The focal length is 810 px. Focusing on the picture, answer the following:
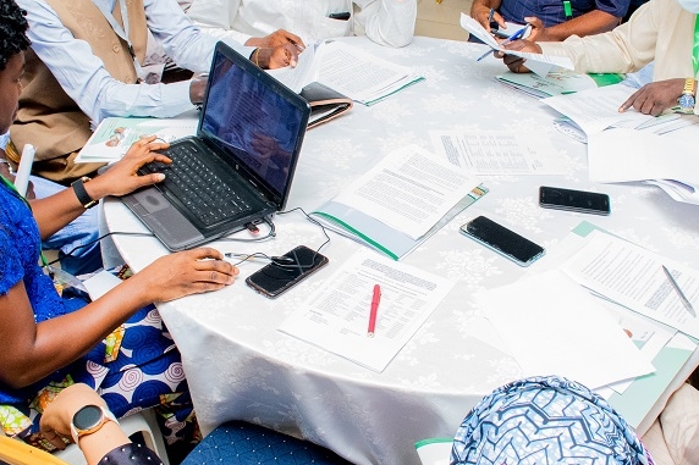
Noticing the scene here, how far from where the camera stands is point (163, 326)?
2047 millimetres

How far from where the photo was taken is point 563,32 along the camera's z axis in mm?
3482

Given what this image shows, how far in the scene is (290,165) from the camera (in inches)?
74.7

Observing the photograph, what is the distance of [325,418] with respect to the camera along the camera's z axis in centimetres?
168

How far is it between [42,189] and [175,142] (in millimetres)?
671

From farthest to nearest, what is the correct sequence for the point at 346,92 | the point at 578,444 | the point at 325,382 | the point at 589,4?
the point at 589,4
the point at 346,92
the point at 325,382
the point at 578,444

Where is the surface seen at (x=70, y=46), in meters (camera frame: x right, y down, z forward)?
(-0.86, -0.58, 2.52)

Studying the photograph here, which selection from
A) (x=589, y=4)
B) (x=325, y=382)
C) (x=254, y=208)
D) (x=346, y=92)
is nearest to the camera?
(x=325, y=382)

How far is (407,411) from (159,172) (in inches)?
37.0

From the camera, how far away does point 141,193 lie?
2069 mm

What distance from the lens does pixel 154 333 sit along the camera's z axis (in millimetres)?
2020

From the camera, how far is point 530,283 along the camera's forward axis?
179 centimetres

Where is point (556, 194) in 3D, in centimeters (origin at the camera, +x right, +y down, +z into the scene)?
(53, -10, 207)

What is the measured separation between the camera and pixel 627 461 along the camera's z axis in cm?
100

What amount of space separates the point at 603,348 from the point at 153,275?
954 mm

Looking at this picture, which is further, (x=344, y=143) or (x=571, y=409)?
(x=344, y=143)

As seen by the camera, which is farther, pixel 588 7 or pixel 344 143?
pixel 588 7

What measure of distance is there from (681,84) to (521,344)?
1.24 metres

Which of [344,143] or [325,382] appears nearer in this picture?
[325,382]

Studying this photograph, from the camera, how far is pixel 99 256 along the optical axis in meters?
2.62

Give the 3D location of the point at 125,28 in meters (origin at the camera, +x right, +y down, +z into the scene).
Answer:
(-0.77, -0.71, 2.80)

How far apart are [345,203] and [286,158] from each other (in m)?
0.19

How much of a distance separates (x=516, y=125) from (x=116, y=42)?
1.37m
